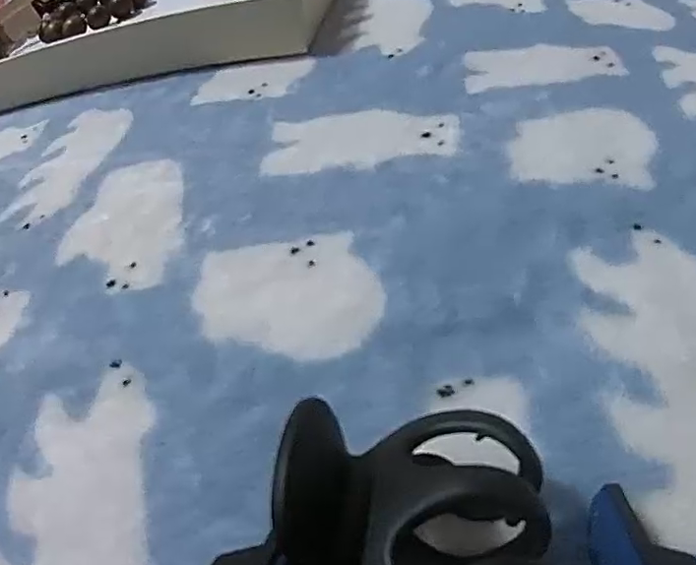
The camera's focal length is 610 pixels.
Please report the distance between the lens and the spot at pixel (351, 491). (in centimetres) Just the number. 9.6
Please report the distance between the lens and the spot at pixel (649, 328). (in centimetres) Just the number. 14.4
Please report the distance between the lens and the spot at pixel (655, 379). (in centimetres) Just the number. 13.2
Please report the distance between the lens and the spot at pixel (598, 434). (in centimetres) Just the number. 12.6
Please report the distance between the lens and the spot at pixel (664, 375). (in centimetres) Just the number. 13.3
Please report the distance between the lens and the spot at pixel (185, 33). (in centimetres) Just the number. 29.1
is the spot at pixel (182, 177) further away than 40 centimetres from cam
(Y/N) N
